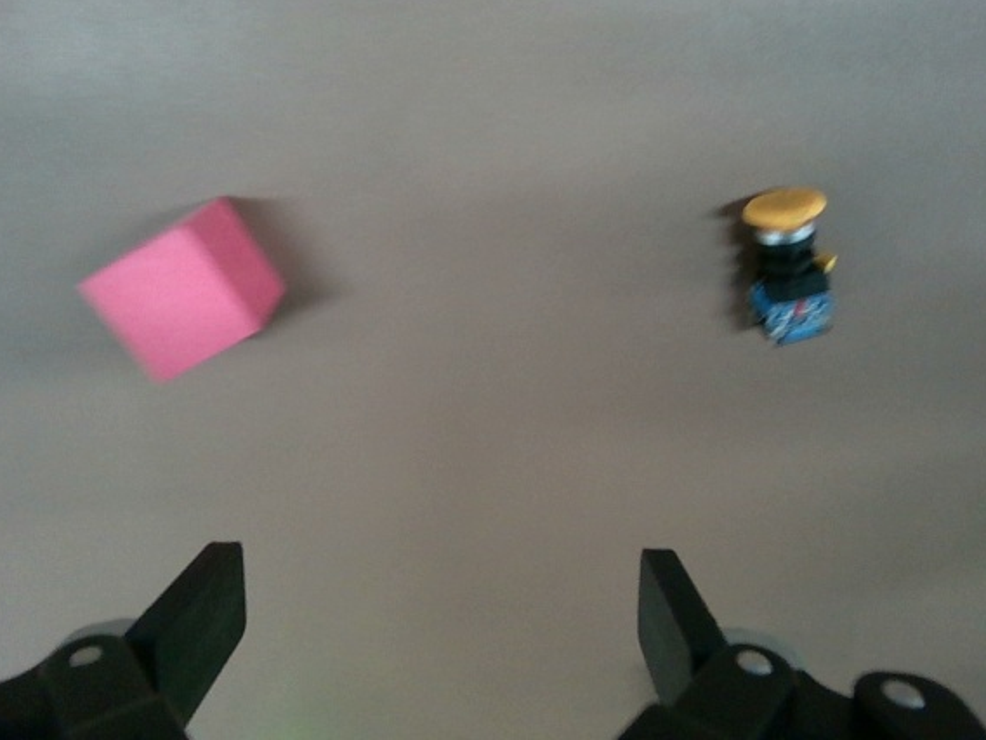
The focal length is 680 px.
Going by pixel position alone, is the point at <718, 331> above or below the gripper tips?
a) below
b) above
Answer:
b) above
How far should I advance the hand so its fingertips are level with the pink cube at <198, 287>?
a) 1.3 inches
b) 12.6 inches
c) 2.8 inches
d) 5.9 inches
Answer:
d) 5.9 inches
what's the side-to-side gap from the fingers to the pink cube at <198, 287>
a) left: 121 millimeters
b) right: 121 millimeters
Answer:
a) left: 121 millimeters
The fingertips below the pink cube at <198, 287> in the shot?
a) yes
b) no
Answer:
a) yes
